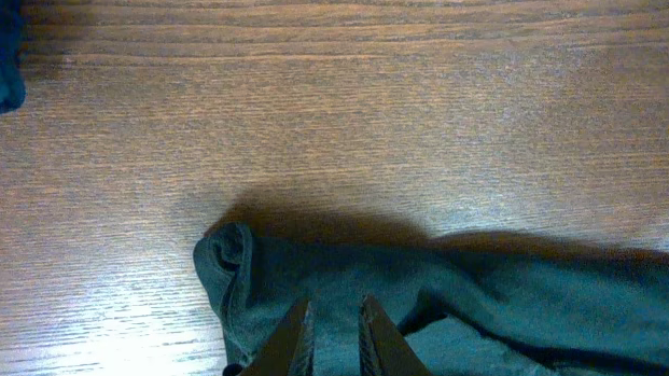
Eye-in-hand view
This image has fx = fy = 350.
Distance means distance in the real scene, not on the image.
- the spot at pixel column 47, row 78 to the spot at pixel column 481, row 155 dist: 8.1 in
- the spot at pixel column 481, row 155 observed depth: 6.9 in
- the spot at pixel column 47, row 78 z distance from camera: 6.2 in
